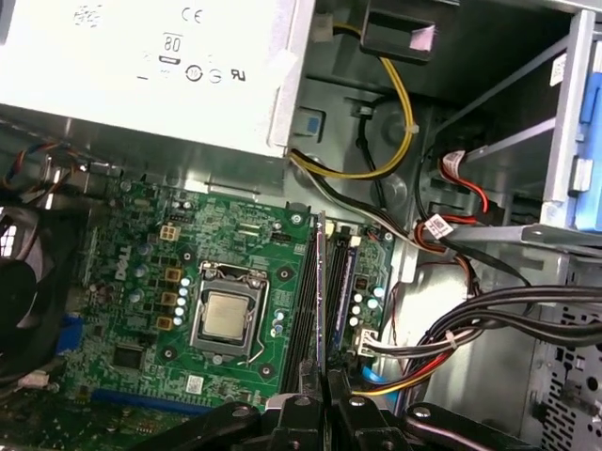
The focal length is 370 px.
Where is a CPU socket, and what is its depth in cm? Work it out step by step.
Pixel: (232, 291)
Edges: (222, 355), (236, 267)
Apparent size = √((236 − 222)² + (355 − 267)²) = 89 px
True size ≈ 6.7 cm
Depth = focal length × true size ÷ apparent size = 370 × 6.7 ÷ 89 = 27.9 cm
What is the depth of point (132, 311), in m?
0.28
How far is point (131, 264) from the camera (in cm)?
28.2
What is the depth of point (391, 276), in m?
0.30
